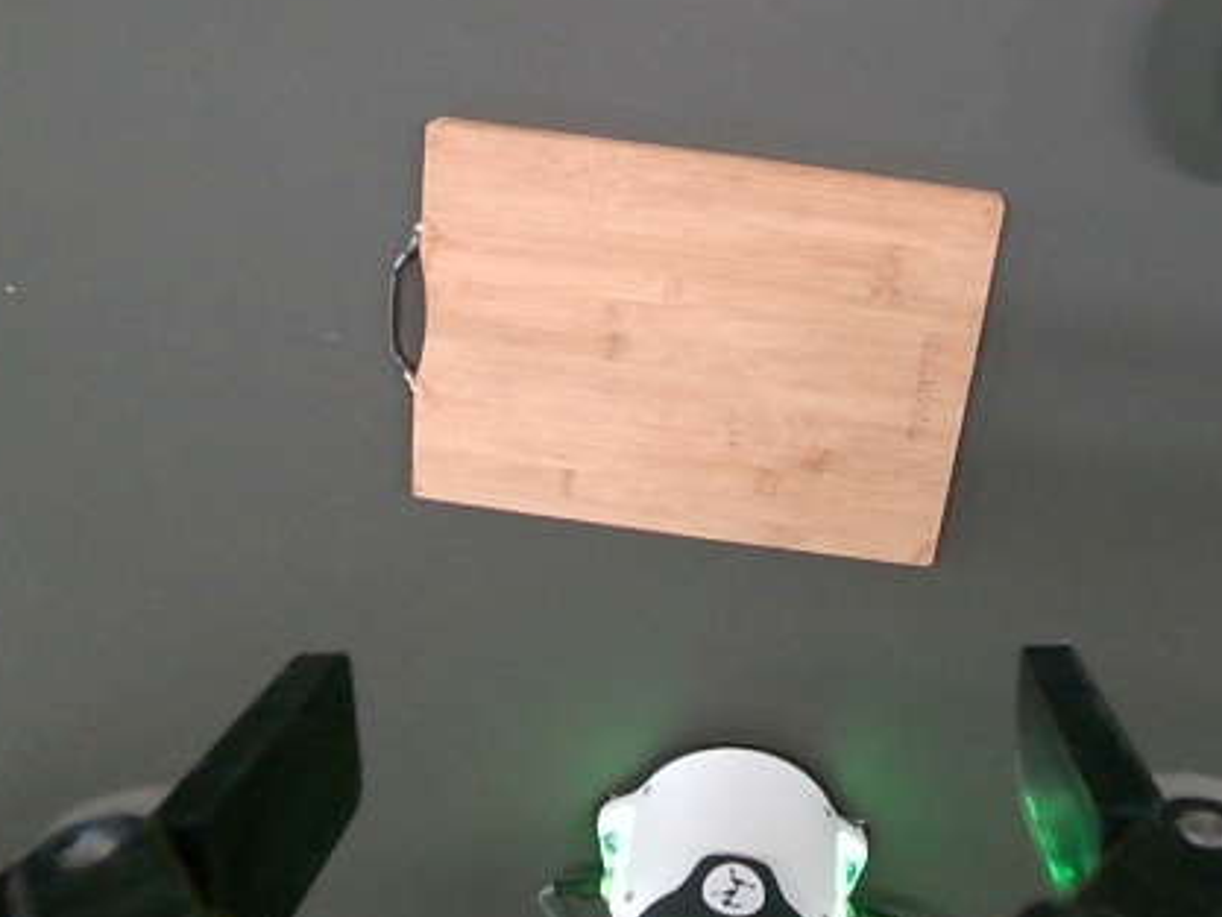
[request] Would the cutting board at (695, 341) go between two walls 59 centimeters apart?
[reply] Yes.
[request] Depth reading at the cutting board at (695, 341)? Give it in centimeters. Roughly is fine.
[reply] 67 centimeters.
